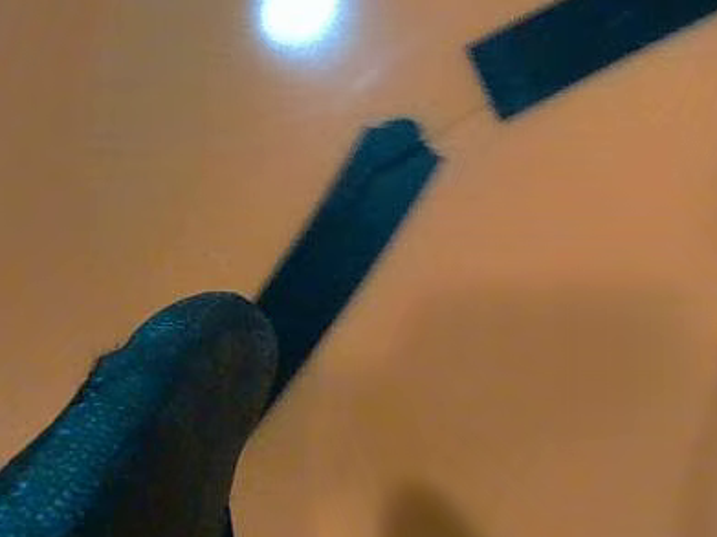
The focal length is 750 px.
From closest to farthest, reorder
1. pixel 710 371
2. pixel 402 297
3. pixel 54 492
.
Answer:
pixel 54 492, pixel 710 371, pixel 402 297

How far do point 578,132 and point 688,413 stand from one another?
49mm

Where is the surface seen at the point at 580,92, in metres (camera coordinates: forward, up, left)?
(0.126, 0.030, -0.038)

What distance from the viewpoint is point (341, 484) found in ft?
0.407

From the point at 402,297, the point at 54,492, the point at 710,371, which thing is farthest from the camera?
the point at 402,297

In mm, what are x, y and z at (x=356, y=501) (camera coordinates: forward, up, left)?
(123, -38, 0)

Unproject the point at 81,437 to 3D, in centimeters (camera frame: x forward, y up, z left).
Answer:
(6.8, -1.5, 2.4)

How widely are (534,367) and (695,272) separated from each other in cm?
2.9

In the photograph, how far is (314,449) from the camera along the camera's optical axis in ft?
0.417

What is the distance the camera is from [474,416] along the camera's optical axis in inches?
4.73

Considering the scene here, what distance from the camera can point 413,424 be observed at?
12.4 centimetres

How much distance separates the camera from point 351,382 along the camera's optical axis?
130mm

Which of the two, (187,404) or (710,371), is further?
(710,371)

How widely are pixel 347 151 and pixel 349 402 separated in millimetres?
49

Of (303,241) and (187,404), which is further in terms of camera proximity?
(303,241)

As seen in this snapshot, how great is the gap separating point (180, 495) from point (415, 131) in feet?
0.288

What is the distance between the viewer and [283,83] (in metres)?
0.162

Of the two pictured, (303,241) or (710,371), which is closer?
(710,371)

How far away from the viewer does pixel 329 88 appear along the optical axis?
0.511 feet

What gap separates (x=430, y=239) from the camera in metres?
0.133

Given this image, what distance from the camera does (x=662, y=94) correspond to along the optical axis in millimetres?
119
